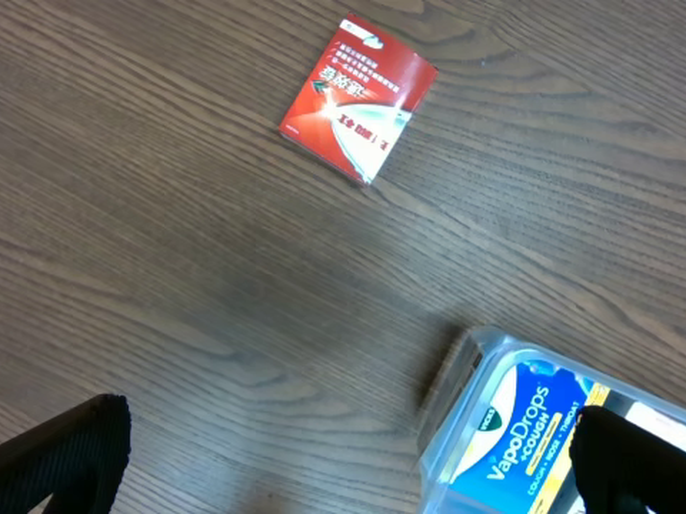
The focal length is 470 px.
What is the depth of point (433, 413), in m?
0.34
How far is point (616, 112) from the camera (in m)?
0.33
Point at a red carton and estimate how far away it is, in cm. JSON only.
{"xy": [370, 79], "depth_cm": 29.3}
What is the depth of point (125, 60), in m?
0.33
